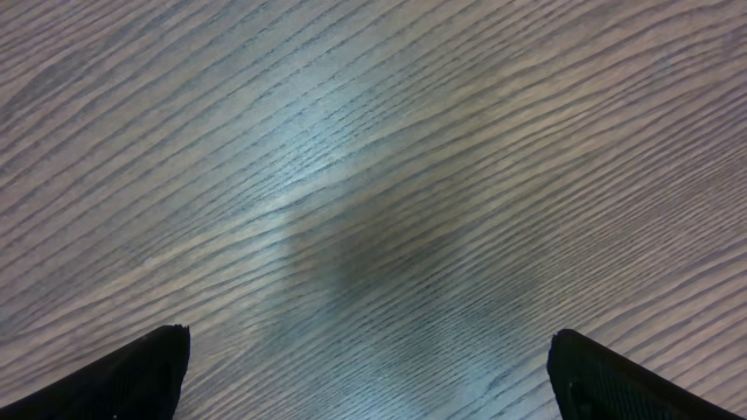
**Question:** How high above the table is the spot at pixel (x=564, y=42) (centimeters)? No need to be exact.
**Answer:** Its height is 0 centimetres.

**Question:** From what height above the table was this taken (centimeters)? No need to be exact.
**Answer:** The camera is at 22 centimetres.

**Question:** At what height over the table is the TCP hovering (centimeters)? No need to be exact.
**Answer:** The tips are 13 centimetres up.

